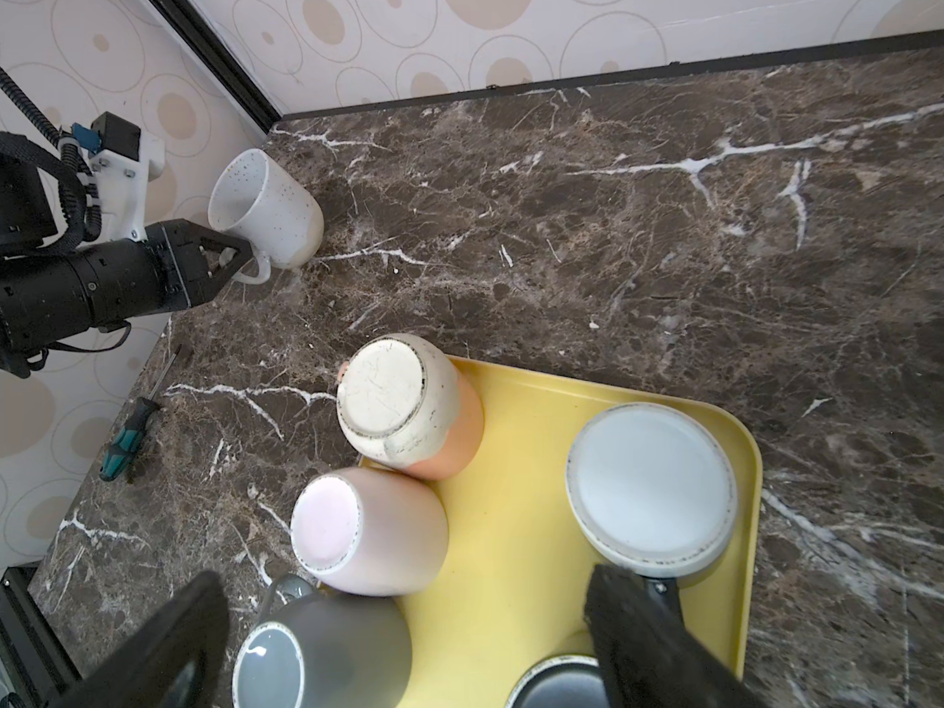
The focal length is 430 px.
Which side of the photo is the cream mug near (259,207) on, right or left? left
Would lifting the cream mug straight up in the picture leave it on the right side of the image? no
